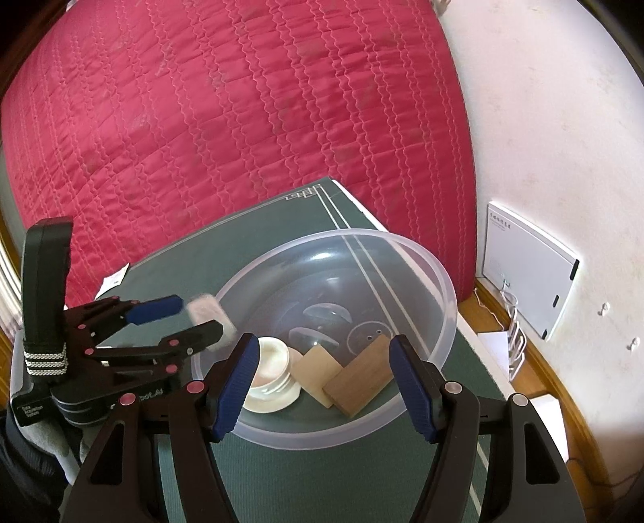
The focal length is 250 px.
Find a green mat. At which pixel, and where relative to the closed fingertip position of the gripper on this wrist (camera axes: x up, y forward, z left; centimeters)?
(362, 463), offset (-8.1, -1.1, -2.4)

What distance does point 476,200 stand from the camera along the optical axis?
75.1 cm

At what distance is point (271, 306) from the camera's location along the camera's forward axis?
0.850 ft

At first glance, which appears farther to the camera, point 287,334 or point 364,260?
point 364,260

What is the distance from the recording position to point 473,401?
6.2cm

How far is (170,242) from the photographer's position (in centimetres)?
62.3

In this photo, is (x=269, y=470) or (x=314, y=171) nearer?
(x=269, y=470)

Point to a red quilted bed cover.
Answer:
[242,121]

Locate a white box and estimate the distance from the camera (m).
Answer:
(209, 316), 0.186 m

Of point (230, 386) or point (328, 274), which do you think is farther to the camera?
point (328, 274)

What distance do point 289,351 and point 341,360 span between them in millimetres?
41

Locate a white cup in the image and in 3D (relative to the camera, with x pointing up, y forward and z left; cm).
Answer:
[270,362], at (-6.7, 17.4, 3.9)

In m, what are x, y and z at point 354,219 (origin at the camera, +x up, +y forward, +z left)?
(0.079, 0.367, -0.048)

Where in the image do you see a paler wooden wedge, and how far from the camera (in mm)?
[318, 366], 163 mm

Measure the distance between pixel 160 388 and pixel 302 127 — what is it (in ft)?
2.029

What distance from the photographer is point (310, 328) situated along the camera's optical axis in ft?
0.725

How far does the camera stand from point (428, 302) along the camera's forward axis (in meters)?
0.198

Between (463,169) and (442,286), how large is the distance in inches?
28.02

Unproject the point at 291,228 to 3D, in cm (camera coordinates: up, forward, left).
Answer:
(7.3, 40.8, 5.3)

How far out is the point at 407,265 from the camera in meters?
0.226

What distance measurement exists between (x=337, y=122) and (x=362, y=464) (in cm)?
66.5

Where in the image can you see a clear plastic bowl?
(448,290)

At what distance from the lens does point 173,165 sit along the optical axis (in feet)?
1.728
